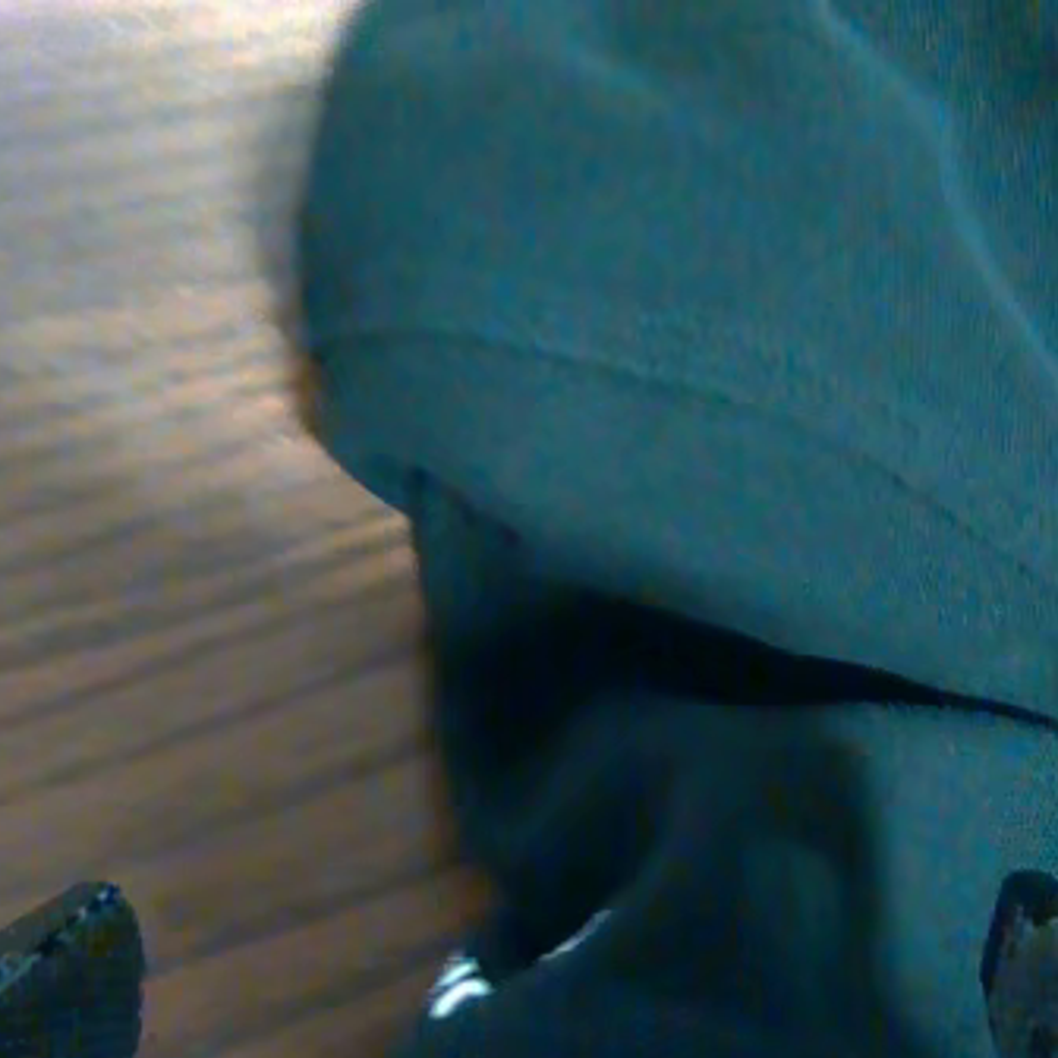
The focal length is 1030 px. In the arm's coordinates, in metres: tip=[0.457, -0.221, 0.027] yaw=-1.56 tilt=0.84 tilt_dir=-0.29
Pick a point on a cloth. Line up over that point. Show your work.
Cloth: pixel (930, 347)
Where the gripper would land: (444, 928)
Gap right in the image ≈ 0.054 m
Gap up in the image ≈ 0.073 m
Image right, in the arm's axes = (cos(yaw), sin(yaw)) = (cos(-1.56), sin(-1.56)) = (0.011, -1.000)
Image up, in the arm's axes = (-sin(yaw), cos(yaw)) = (1.000, 0.011)
Move = gap right × image right + gap up × image up = 0.054 × (0.011, -1.000) + 0.073 × (1.000, 0.011) = (0.074, -0.053) m
New position = tip + move = (0.457, -0.221) + (0.074, -0.053) = (0.531, -0.274) m
Distance to move = √(0.074² + (-0.053)²) = 0.091 m
Lined up to begin with (within 0.02 m)? 0.091 ≥ 0.02, so no
